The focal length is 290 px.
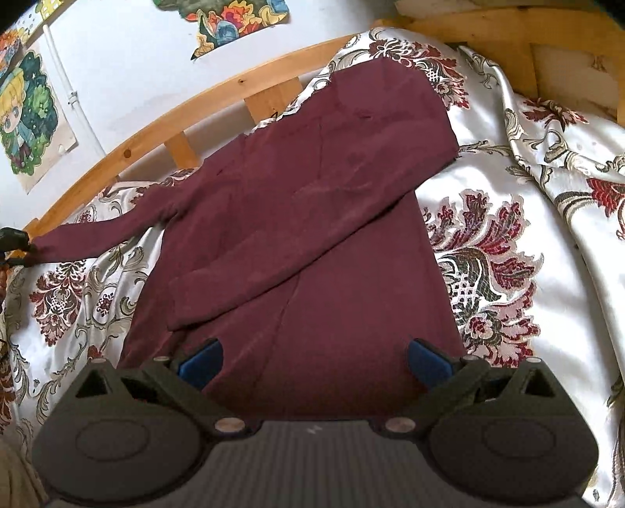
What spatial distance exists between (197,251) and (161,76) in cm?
46.4

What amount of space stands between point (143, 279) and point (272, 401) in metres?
0.29

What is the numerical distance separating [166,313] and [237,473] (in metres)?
0.28

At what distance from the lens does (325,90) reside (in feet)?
1.30

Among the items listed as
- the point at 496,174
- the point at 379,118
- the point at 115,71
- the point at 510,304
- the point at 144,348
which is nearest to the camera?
the point at 510,304

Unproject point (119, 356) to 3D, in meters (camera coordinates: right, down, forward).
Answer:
(-0.235, 0.103, 0.278)

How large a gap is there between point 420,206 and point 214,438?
0.783ft

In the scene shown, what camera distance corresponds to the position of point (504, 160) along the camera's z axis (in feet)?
0.71

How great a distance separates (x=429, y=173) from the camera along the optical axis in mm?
242

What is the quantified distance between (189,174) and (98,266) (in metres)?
0.25

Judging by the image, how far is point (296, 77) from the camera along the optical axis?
18.93 inches

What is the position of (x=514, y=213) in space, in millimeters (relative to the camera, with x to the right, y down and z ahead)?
(138, -40, 164)

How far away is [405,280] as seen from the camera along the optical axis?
0.20 m

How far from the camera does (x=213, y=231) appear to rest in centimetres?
34.1

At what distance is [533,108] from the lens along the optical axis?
23.2 centimetres

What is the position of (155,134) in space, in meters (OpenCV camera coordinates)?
(-0.329, -0.280, 0.481)

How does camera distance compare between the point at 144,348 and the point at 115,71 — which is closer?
the point at 144,348

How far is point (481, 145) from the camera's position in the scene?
9.81 inches

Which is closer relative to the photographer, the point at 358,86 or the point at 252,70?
the point at 358,86

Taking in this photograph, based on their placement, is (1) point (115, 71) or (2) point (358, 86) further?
(1) point (115, 71)

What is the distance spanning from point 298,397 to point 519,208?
0.651ft

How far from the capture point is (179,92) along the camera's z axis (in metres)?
0.49

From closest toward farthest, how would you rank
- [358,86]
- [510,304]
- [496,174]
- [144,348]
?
[510,304]
[496,174]
[144,348]
[358,86]
